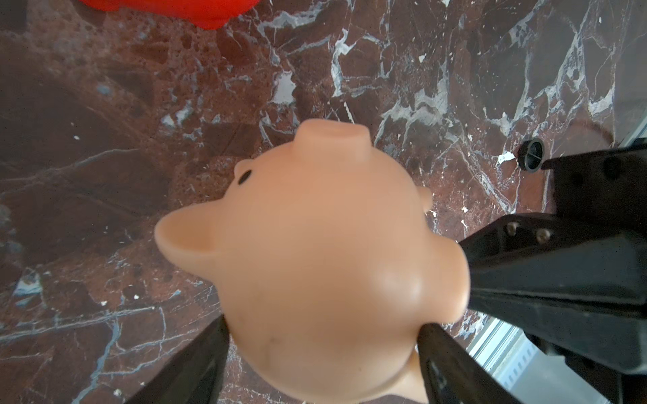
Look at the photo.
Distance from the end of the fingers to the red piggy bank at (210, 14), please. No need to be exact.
14cm, roughly.
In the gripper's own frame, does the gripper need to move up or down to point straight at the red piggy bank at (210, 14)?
Move the gripper up.
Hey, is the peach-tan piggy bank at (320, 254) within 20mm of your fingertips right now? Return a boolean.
false
